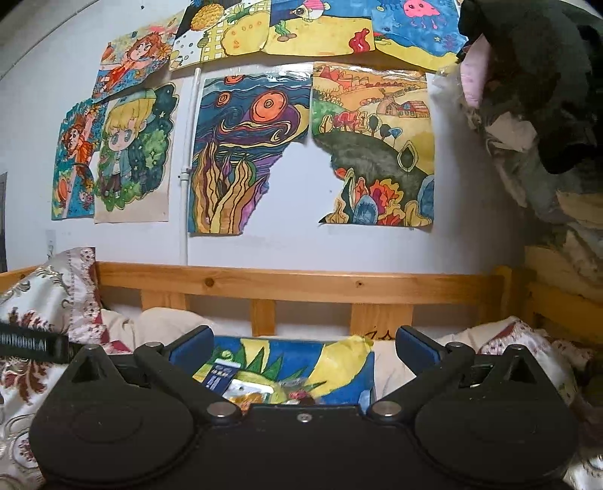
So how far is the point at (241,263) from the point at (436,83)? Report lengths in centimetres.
Roughly 59.0 centimetres.
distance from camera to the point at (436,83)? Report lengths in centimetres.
Roughly 48.1 centimetres.
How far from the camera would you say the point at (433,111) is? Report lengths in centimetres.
Roughly 50.4 centimetres.
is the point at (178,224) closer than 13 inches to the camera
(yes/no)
No.
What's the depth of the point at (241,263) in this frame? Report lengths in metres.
Roughly 0.583 metres.
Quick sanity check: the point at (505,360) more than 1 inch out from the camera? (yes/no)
Yes.
